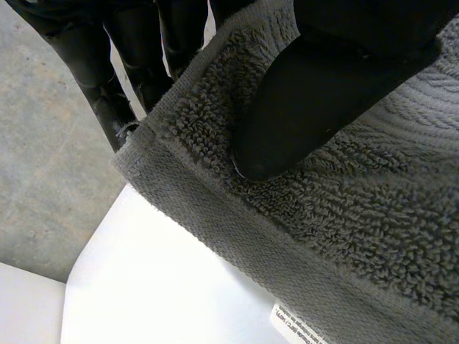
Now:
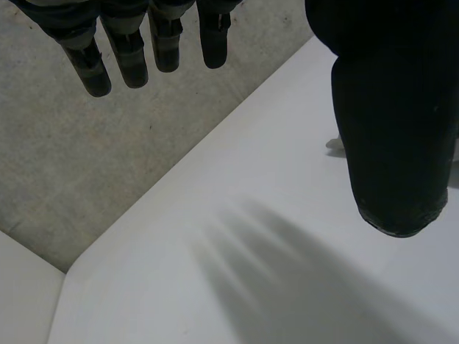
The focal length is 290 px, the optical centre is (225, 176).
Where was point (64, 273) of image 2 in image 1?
[64, 283]
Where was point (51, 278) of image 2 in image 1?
[47, 294]
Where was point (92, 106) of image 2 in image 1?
[40, 61]
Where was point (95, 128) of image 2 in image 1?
[53, 90]
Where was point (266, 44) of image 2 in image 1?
out of view
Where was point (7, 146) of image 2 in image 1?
out of view
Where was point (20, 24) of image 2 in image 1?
out of view
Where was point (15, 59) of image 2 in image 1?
out of view
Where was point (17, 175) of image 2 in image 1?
out of view
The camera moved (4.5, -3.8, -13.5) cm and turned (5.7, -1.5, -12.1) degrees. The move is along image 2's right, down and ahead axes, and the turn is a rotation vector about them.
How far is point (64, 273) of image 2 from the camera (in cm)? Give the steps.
Match in image 1: (64, 283)
Lens distortion: small
Without the rotation = (64, 283) rotated by (-5.7, 1.5, 12.1) degrees = (46, 278)
Shift in x = 46 − 64 = -18 px
Pixels from centre = 46 − 225 = -179 px
Depth = (focal length × move right − pixels from centre × move ahead) ÷ shift = (290 × 4.5 − (-179) × (-13.5)) ÷ (-18) = (1305 − 2416.5) ÷ (-18) = -1111.5 ÷ (-18) = 61.8 cm
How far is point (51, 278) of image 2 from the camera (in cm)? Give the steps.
Match in image 1: (47, 294)
Lens distortion: small
Without the rotation = (47, 294) rotated by (-5.7, 1.5, 12.1) degrees = (26, 286)
Shift in x = 26 − 51 = -25 px
Pixels from centre = 26 − 225 = -199 px
Depth = (focal length × move right − pixels from centre × move ahead) ÷ shift = (290 × 4.5 − (-199) × (-13.5)) ÷ (-25) = (1305 − 2686.5) ÷ (-25) = -1381.5 ÷ (-25) = 55.3 cm
